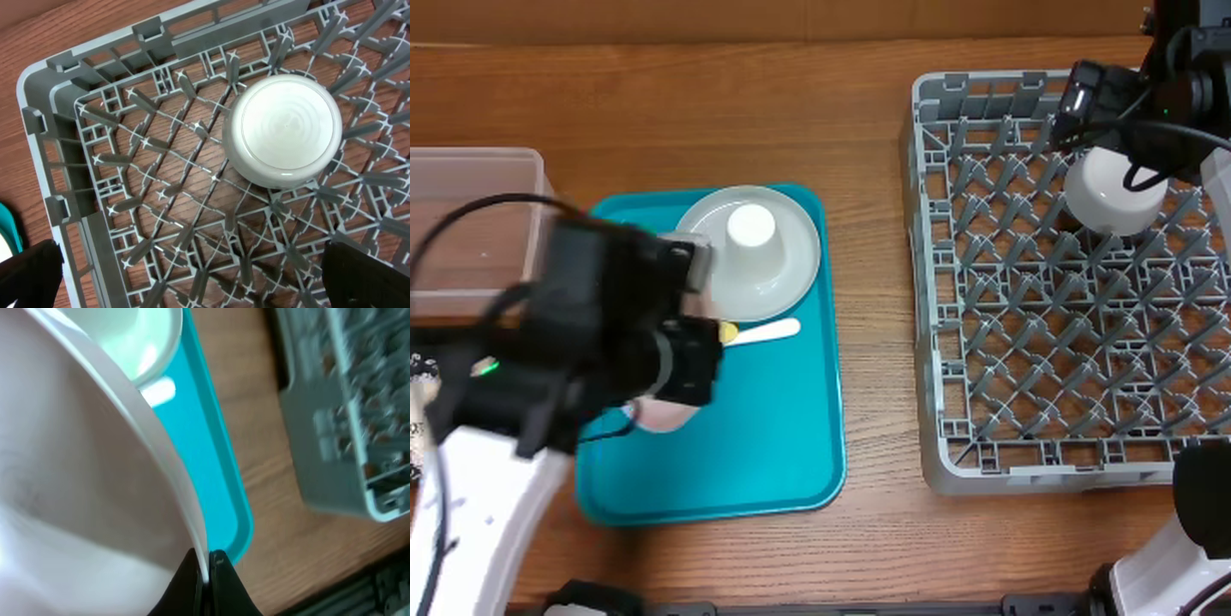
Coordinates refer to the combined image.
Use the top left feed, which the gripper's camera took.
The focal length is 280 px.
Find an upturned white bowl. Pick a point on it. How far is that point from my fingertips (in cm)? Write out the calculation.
Where the fingertips would meet: pixel (190, 255), depth ≈ 9.5 cm
Upturned white bowl: pixel (284, 129), depth ≈ 25.2 cm
Forward = object depth − fingertip depth = 25.2 − 9.5 = 15.7 cm
Right of the fingertips ≈ 8.4 cm
Down from the fingertips ≈ -5.7 cm
Straight-line distance = √(forward² + right² + down²) = √(15.7² + 8.4² + (-5.7)²) = 18.7 cm
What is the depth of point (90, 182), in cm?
35.7
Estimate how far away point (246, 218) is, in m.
0.336
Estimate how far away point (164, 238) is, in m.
0.346
